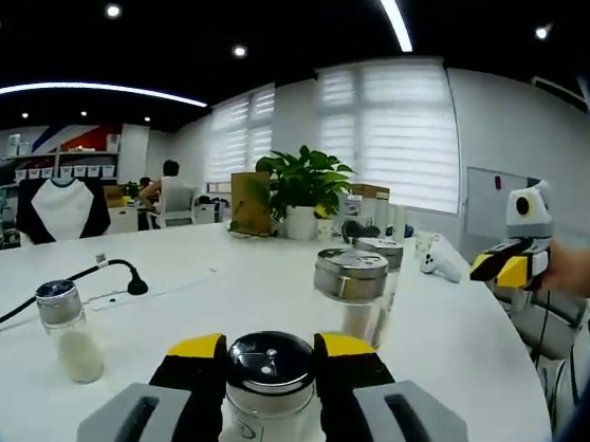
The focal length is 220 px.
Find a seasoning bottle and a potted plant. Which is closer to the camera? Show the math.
Seasoning bottle: at (269, 390), depth ≈ 7.6 cm
Potted plant: at (309, 181), depth ≈ 78.4 cm
Comparison: 7.6 < 78.4
Closer to the camera: seasoning bottle
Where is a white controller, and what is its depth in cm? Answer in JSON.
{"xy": [432, 263], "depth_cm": 46.4}
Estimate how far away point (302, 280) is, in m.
0.431
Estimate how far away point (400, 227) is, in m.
0.891
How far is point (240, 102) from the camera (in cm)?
330.5
